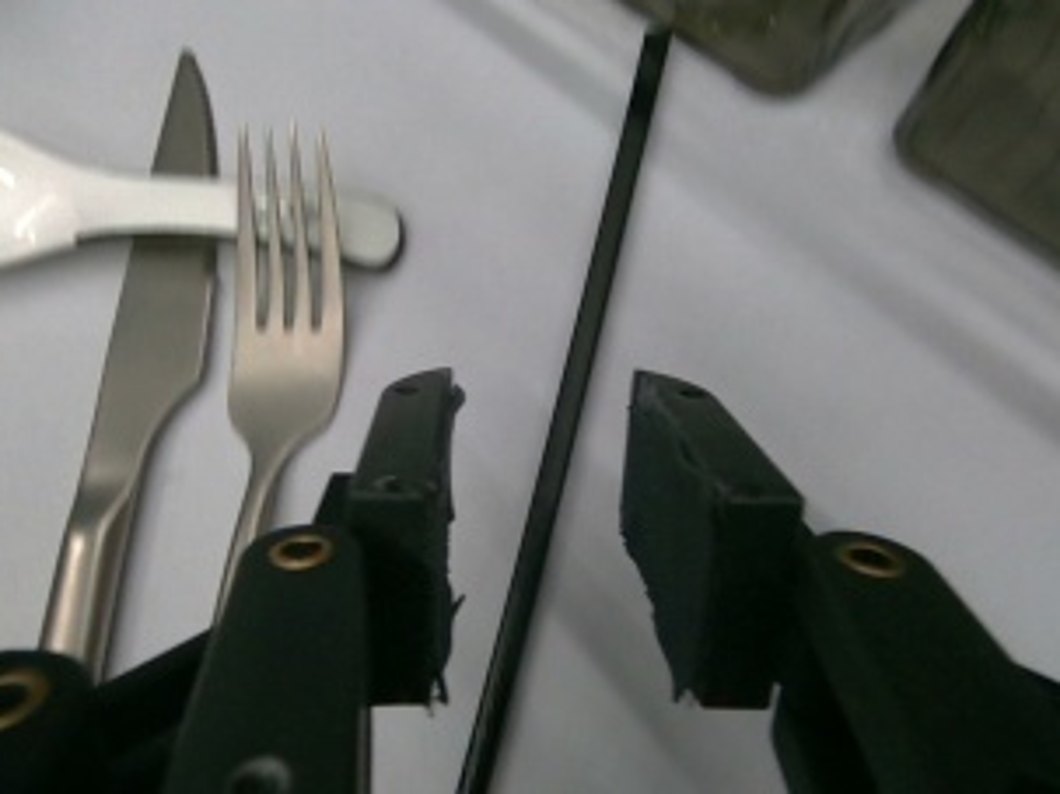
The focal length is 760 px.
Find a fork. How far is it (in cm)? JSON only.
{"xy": [288, 337], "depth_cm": 15.5}
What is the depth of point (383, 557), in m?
0.073
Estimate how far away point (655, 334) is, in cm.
15.2
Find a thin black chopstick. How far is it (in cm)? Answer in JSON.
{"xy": [484, 750], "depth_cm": 12.4}
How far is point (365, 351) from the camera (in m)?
0.156
